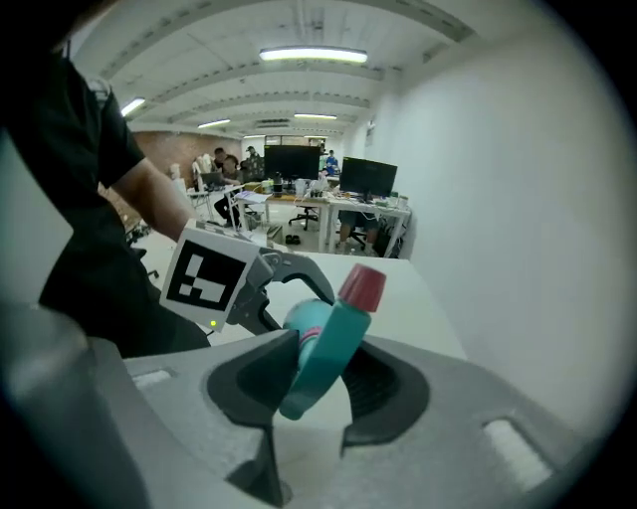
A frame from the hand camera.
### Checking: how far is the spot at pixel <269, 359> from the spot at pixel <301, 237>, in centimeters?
244.0 centimeters

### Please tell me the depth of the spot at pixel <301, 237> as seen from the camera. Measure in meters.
2.467 meters

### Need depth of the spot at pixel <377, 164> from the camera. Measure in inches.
57.0 inches

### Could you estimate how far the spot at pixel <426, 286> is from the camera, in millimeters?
562 millimeters

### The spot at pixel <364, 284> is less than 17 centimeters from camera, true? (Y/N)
Y

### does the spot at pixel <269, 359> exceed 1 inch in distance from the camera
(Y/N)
Y

